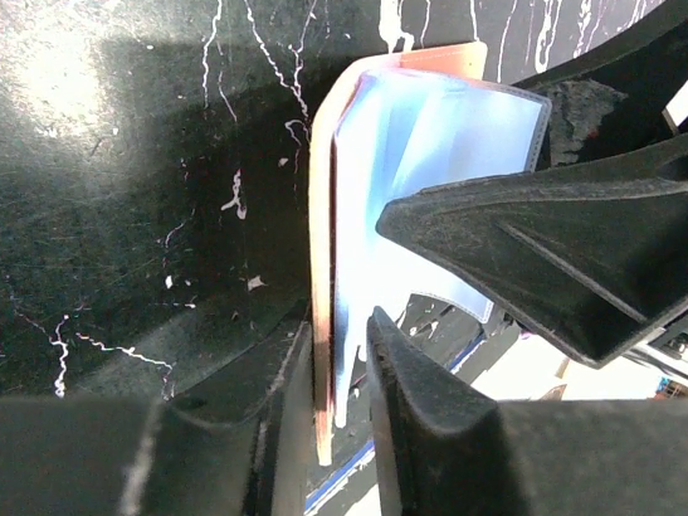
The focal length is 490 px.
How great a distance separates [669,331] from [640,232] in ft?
0.135

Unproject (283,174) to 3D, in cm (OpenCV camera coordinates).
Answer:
(-1.9, -2.7, 15.8)

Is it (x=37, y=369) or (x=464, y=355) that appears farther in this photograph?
(x=464, y=355)

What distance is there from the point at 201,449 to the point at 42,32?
0.092m

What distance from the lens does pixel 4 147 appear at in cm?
9.7

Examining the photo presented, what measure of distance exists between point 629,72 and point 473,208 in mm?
76

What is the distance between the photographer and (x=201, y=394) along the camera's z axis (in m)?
0.082

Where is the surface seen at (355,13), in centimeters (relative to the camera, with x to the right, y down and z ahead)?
(0.4, -7.6, 15.2)

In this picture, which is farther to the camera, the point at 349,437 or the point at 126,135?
the point at 349,437

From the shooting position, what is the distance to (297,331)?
11.9 centimetres

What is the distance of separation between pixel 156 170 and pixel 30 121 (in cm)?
3.1

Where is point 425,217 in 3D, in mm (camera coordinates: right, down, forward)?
(22, -11, 135)

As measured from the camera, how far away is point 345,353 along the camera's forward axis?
0.461 ft

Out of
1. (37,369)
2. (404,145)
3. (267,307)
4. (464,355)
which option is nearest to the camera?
(37,369)

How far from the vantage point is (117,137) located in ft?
0.373

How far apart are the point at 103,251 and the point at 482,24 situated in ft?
0.579

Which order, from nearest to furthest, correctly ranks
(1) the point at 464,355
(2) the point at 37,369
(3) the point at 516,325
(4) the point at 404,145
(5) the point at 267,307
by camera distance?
(2) the point at 37,369
(4) the point at 404,145
(5) the point at 267,307
(1) the point at 464,355
(3) the point at 516,325

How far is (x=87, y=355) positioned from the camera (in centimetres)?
13.2

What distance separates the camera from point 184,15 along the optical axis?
0.370ft

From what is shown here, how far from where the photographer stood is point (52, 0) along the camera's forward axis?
0.093 metres

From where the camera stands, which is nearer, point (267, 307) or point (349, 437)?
point (267, 307)

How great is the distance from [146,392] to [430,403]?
10.8 centimetres

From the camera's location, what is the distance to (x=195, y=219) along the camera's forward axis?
0.140 meters
